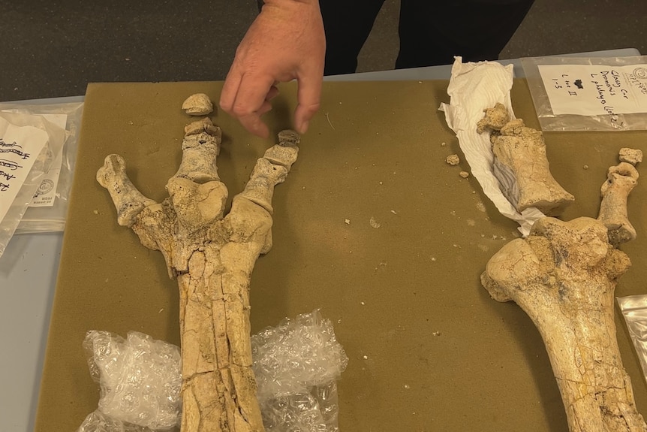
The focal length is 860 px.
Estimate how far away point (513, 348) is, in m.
0.81
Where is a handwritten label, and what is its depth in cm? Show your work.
Position in the image: (53, 172)
Opposite edges: (43, 206), (61, 114)
Apparent span = √((61 − 43)² + (206 − 114)²) = 94 px
Real span ≈ 9.7 cm
Depth = focal length × real span ÷ apparent span = 860 × 9.7 ÷ 94 = 88.7 cm
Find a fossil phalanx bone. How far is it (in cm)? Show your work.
Position in the image: (523, 162)
Opposite edges: (490, 108), (555, 215)
Apparent span = √((555 − 490)² + (215 − 108)²) = 125 px
Real span ≈ 12.6 cm
Depth = focal length × real span ÷ apparent span = 860 × 12.6 ÷ 125 = 86.7 cm
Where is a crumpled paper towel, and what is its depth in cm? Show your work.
Position in the image: (475, 144)
Opposite edges: (460, 57), (525, 236)
Apparent span = √((525 − 460)² + (236 − 57)²) = 190 px
Real span ≈ 20.4 cm
Depth = focal length × real span ÷ apparent span = 860 × 20.4 ÷ 190 = 92.3 cm
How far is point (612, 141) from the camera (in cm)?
92.4
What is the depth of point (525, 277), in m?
0.78
